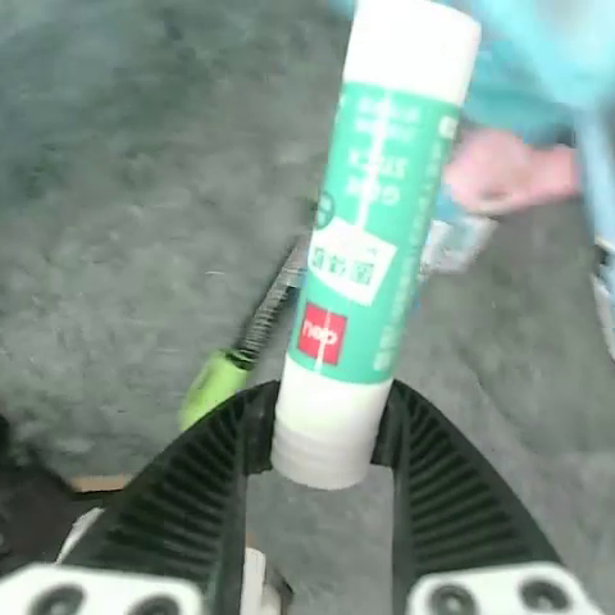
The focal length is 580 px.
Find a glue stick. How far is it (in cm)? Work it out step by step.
Location: (374, 231)
Opposite edges: (312, 232), (422, 253)
Span in the image = sqrt((422 - 312)**2 + (253 - 232)**2) = 112 px
Actual span ~ 2.1 cm
Depth = focal length * actual span / span in the image = 580 * 2.1 / 112 = 10.9 cm
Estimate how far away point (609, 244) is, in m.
0.237
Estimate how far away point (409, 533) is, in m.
0.088
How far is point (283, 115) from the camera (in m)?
0.217
